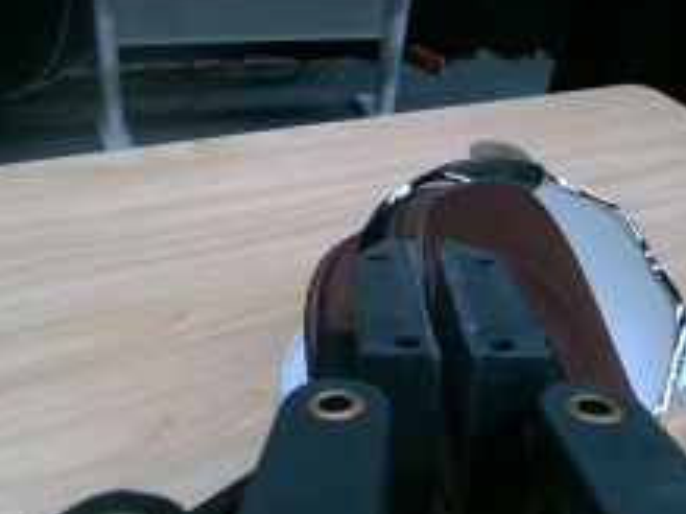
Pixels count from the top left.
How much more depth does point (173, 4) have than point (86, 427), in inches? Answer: approx. 53.9 inches
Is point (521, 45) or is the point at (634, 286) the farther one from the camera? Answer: point (521, 45)
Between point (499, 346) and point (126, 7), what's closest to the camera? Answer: point (499, 346)
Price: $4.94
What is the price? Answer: $4.94
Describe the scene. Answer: A dark two-fingered gripper reaches over a light wood-grain tabletop toward a brown item, with a pale surface with a shiny, dark-edged rim beside it. Behind the table, there is a dim floor with cables and the pale legs of another piece of furniture.
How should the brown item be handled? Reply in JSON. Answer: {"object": "brown item", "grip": "gentle", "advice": "Close the jaws slowly on an edge and avoid crushing it or dragging what lies around it."}
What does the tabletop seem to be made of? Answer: It seems to be made of wood or a wood-look laminate.
